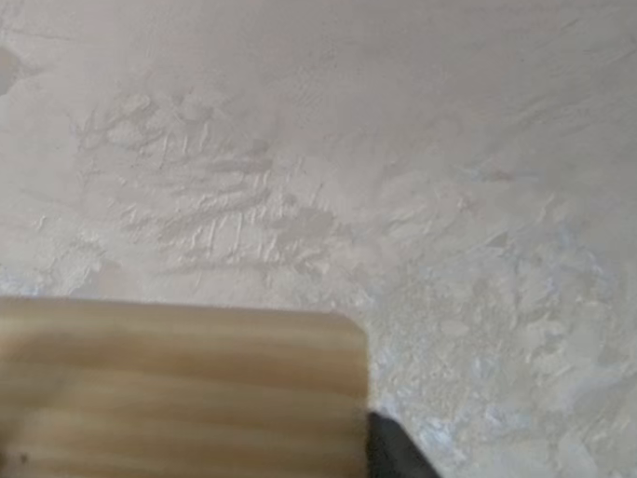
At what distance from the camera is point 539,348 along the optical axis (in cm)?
21.7

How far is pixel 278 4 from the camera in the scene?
0.713 ft

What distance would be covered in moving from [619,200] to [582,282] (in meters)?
0.026

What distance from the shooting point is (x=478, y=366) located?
21.7 centimetres

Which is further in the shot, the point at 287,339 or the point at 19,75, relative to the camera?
the point at 19,75

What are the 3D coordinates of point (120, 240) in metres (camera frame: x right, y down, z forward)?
(-0.070, 0.001, 0.218)

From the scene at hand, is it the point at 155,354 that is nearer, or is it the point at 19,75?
the point at 155,354

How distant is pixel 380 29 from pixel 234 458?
0.511ft

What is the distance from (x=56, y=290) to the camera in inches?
8.58

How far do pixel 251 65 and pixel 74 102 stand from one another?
0.067 metres

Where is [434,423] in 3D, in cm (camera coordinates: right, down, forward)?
(3.1, 4.9, 21.7)

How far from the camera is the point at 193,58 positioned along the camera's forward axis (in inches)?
8.55

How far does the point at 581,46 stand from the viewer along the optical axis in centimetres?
21.6

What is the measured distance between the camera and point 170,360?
9.6 centimetres

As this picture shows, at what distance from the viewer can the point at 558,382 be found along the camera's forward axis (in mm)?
217

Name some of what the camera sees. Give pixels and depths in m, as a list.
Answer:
- bar (170, 382): 0.096 m

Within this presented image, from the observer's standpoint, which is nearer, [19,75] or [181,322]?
[181,322]

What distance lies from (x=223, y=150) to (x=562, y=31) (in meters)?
0.113
